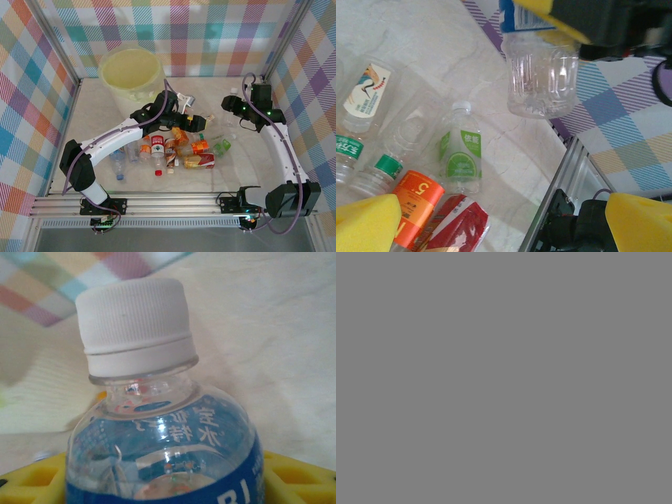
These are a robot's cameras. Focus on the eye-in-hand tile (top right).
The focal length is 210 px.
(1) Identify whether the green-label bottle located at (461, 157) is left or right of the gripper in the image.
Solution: Pretty sure it's left.
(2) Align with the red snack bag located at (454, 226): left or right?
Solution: Going by the photo, left.
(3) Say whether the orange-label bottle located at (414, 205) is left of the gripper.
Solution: yes
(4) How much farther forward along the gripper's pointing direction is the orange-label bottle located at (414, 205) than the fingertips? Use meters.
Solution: 0.107 meters from the fingertips.
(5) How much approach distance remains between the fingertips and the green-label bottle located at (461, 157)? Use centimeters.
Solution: Roughly 18.6 centimeters.
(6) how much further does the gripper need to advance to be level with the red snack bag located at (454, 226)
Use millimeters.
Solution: Approximately 108 millimeters.
